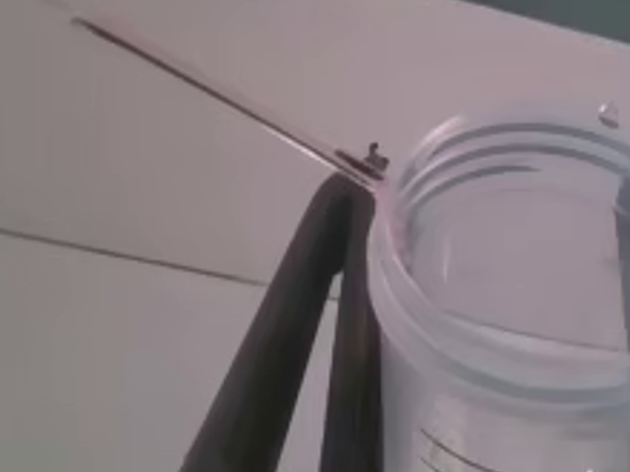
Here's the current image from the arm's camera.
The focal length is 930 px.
Looking through the camera, the spot at (x=345, y=35) is about 46 inches away.
The spot at (x=141, y=318) lies at roughly 41 inches from the camera.
Out of the spot at (x=614, y=1) and the spot at (x=299, y=92), the one further from the camera is the spot at (x=614, y=1).
The spot at (x=299, y=92) and the spot at (x=345, y=35) are 4 inches apart.
Relative to the camera, the spot at (x=239, y=138) sits at a depth of 45 inches.
